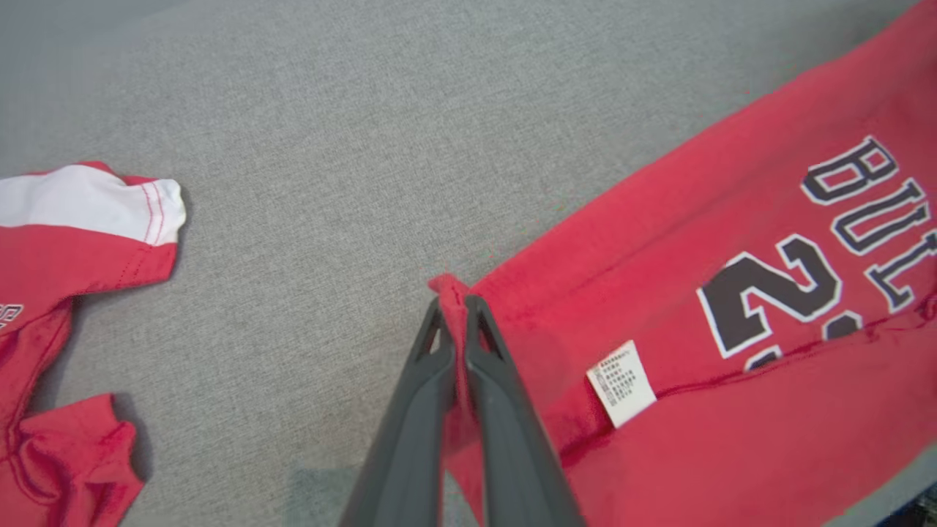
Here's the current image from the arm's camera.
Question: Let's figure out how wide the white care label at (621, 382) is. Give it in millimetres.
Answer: 25mm.

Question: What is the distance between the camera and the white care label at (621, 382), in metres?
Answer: 0.16m.

